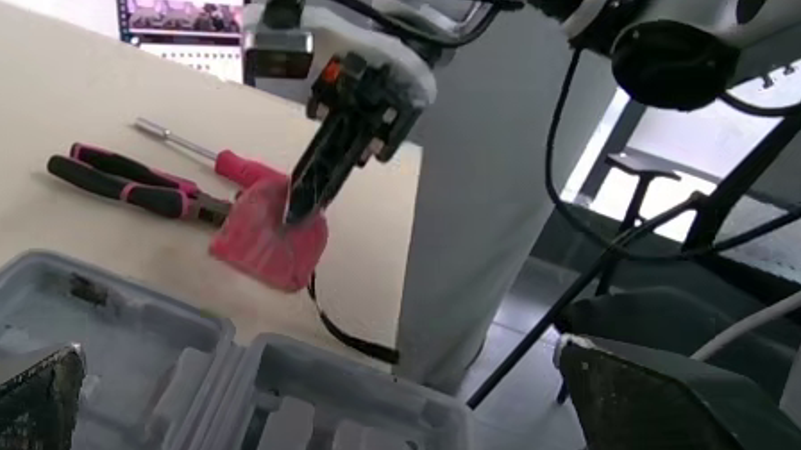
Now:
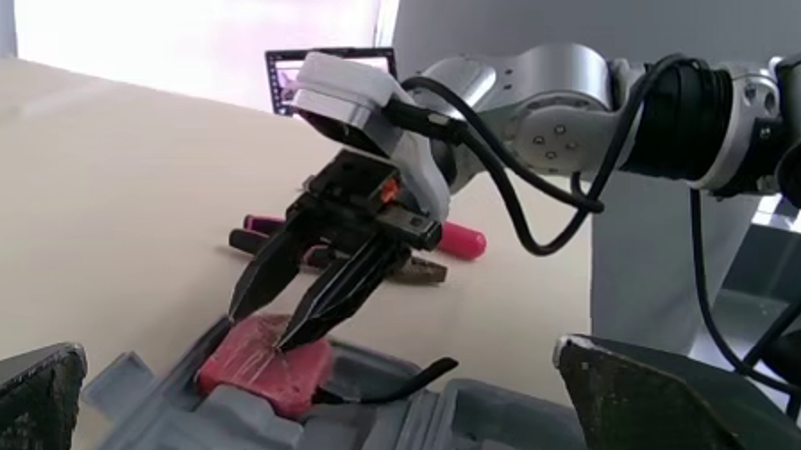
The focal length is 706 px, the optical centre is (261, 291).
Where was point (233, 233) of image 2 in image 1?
[53, 159]
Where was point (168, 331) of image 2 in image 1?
out of view
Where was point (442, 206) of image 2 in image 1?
moved
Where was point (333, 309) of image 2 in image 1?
moved
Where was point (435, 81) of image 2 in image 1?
moved
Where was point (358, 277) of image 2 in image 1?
moved
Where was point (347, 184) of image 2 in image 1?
moved
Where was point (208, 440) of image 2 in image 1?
out of view
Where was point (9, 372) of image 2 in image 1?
on the gripper
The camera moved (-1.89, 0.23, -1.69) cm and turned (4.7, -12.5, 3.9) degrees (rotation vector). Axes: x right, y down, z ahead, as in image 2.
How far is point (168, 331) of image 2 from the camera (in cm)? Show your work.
Same point in image 1: out of view, so can't triangulate
Depth ≈ 40.1 cm
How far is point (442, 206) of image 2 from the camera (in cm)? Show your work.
Same point in image 1: it moved, so can't triangulate
Depth ≈ 35.1 cm
